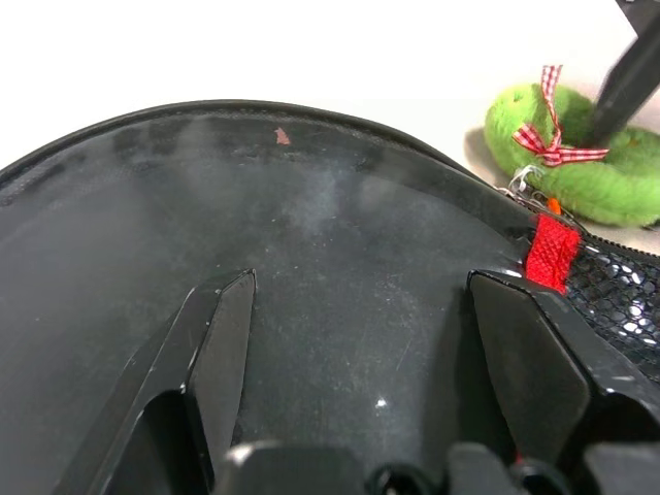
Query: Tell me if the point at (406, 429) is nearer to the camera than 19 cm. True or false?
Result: True.
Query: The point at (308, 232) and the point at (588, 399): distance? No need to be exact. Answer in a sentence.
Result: The distance separating the point at (308, 232) and the point at (588, 399) is roughly 8 cm.
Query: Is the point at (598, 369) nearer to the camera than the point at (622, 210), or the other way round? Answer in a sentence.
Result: Comparing the point at (622, 210) with the point at (598, 369), the nearer to the camera is the point at (598, 369).
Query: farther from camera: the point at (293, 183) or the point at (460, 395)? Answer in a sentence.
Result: Between the point at (293, 183) and the point at (460, 395), the greater distance from the camera belongs to the point at (293, 183).
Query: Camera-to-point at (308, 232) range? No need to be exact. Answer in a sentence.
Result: Seen from the camera, the point at (308, 232) lies at a depth of 12 cm.
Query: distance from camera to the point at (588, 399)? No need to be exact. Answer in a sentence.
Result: In camera coordinates, the point at (588, 399) has a depth of 6 cm.
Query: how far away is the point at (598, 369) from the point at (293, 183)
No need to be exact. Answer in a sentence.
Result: A straight line from the point at (293, 183) to the point at (598, 369) would be 9 cm long.
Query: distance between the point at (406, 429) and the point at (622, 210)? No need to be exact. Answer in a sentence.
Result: The distance from the point at (406, 429) to the point at (622, 210) is 10 cm.
